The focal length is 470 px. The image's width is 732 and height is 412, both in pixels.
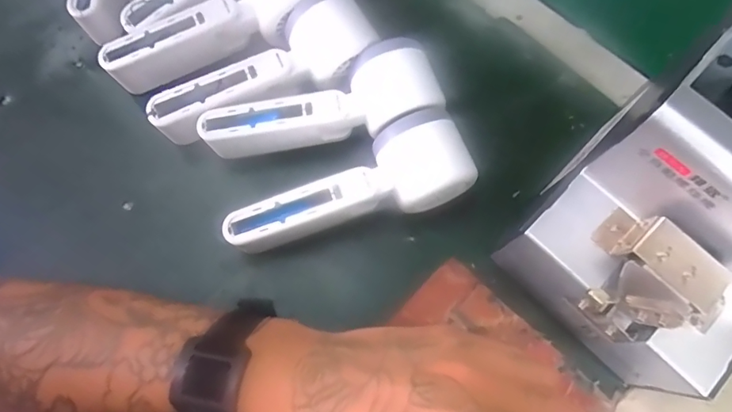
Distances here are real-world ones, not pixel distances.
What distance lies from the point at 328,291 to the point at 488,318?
115 millimetres

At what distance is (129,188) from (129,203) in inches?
0.46

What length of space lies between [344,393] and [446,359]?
50 millimetres

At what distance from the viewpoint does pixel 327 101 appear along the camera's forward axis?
31.9cm

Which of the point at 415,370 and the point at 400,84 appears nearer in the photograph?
the point at 415,370

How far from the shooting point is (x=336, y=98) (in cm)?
32.1

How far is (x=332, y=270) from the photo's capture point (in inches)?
13.41

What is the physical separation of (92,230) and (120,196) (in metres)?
0.03

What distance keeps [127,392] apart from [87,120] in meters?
0.21

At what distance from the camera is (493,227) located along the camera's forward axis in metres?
0.34

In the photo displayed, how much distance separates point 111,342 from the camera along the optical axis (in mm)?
241

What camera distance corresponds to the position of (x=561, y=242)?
261mm

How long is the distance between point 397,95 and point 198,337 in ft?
0.63

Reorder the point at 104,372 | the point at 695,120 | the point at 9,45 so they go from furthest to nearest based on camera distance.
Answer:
the point at 9,45 > the point at 104,372 > the point at 695,120

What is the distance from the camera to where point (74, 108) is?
1.154 feet

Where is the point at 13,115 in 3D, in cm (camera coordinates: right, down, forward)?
(-26.0, -6.7, 34.9)

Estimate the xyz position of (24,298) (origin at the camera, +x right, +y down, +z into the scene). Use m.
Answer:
(-0.183, 0.050, 0.255)

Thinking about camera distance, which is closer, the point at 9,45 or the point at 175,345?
the point at 175,345

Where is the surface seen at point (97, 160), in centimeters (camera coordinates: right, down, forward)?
(-19.3, -3.3, 34.2)

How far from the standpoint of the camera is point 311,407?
0.22 m

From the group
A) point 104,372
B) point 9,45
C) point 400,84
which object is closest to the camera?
point 104,372

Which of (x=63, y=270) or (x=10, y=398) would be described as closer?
(x=10, y=398)

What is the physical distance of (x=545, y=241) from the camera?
0.858 ft
